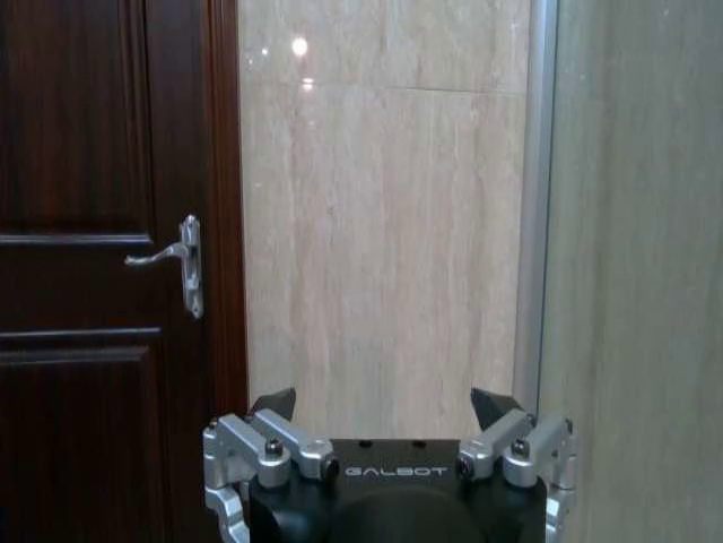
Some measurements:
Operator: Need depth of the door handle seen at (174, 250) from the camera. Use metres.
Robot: I'd estimate 0.700 m.
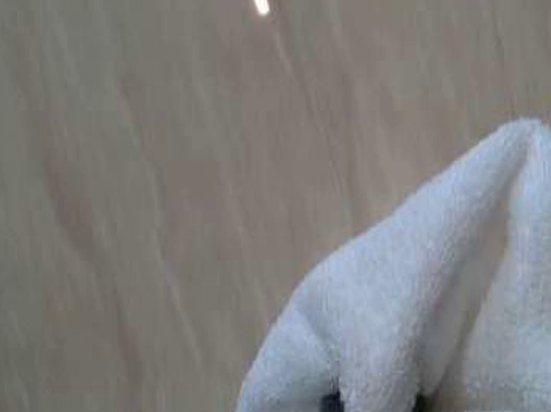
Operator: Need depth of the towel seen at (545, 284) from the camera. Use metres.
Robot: I'd estimate 0.179 m.
